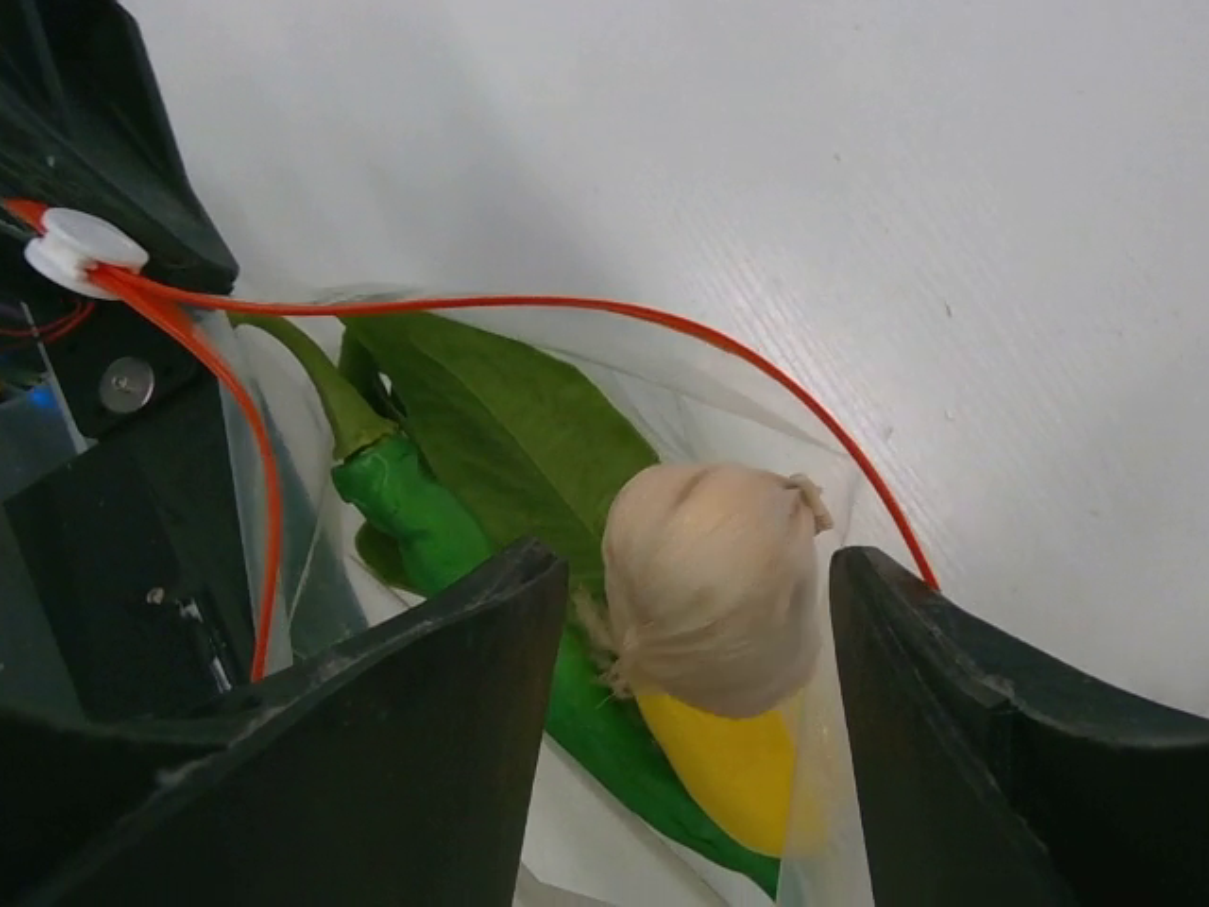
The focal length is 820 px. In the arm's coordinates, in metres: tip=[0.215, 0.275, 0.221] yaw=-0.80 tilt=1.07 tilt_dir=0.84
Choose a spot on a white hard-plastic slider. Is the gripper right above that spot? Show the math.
White hard-plastic slider: at (76, 244)
Where the gripper would land: (714, 559)
Error right in the image ≈ -0.103 m
Error up in the image ≈ 0.049 m
Image right, in the arm's axes = (cos(yaw), sin(yaw)) = (cos(-0.80), sin(-0.80)) = (0.697, -0.717)
Image up, in the arm's axes = (-sin(yaw), cos(yaw)) = (0.717, 0.697)
Move = error right × image right + error up × image up = -0.103 × (0.697, -0.717) + 0.049 × (0.717, 0.697) = (-0.037, 0.108) m
New position = tip + move = (0.215, 0.275) + (-0.037, 0.108) = (0.178, 0.383) m
Length of the move = √((-0.037)² + 0.108²) = 0.114 m
Lined up (within 0.02 m)? 0.114 ≥ 0.02, so no
